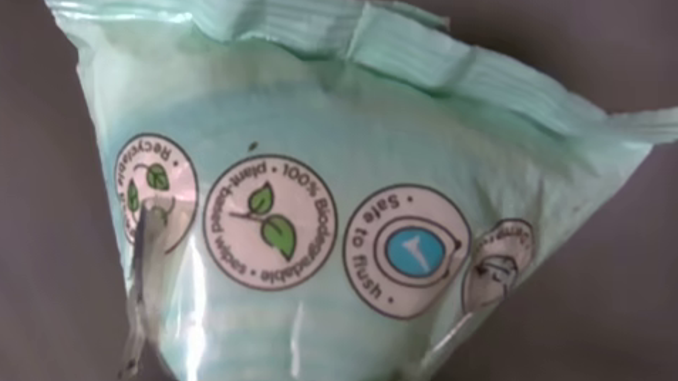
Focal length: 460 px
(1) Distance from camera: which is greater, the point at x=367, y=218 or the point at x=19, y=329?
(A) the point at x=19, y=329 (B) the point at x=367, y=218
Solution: A
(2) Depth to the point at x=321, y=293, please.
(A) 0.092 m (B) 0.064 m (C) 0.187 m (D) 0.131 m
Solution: B
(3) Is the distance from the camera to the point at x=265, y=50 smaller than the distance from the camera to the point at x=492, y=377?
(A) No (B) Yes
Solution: B
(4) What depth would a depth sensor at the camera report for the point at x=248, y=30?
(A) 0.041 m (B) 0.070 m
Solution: B
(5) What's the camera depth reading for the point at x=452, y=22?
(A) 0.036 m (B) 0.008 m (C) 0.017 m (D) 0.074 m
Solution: D
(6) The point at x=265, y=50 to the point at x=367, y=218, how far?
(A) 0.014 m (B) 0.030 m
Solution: B
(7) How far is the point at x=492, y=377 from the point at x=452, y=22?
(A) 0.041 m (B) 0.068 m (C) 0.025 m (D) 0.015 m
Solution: B
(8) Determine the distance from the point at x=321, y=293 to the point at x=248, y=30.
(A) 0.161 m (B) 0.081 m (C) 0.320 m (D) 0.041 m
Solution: D
